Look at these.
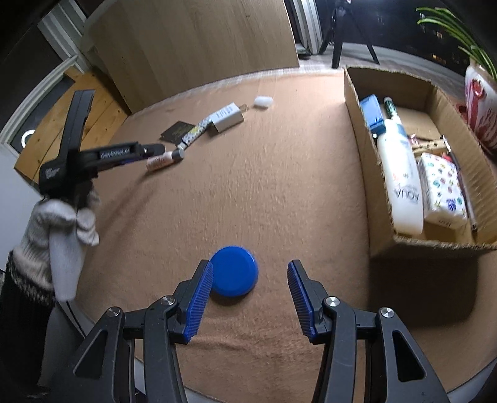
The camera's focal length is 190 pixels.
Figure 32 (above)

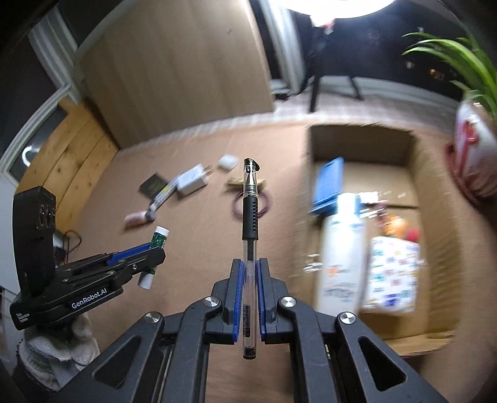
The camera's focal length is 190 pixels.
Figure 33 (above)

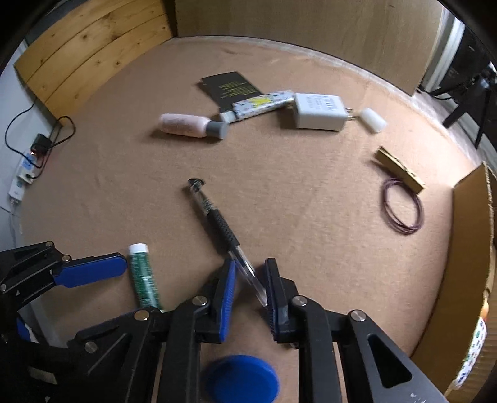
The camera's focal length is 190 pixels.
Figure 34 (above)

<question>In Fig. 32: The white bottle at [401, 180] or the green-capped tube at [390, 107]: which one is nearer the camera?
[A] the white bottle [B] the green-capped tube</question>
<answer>A</answer>
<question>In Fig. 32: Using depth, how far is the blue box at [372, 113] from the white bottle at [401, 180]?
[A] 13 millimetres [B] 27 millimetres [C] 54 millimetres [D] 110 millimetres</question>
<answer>D</answer>
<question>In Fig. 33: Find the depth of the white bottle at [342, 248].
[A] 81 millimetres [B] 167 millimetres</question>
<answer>B</answer>
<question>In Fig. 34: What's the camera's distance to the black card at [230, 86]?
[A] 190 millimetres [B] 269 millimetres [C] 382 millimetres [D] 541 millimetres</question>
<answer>A</answer>
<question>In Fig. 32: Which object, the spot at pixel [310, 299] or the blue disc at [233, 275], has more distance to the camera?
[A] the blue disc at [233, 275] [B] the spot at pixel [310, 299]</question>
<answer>A</answer>
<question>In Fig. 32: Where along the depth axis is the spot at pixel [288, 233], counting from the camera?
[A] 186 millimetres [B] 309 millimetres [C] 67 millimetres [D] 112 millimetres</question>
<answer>A</answer>
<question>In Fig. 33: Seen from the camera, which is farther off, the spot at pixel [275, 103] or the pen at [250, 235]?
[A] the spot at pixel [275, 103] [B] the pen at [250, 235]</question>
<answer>A</answer>
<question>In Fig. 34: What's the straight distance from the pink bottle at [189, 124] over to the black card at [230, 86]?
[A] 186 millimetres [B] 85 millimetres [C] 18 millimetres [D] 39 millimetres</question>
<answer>B</answer>
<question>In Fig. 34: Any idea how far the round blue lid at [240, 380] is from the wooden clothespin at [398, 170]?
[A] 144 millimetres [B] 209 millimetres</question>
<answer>B</answer>
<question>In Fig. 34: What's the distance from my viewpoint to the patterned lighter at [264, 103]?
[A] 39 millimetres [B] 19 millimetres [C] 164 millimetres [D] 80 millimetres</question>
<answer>C</answer>
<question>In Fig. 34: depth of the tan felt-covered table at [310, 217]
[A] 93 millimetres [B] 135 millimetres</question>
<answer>B</answer>
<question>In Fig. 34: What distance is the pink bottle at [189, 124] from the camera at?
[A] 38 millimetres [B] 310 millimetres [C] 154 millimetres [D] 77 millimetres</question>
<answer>C</answer>
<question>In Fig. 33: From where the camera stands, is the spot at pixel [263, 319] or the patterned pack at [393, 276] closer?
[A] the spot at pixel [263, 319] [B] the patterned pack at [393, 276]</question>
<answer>A</answer>
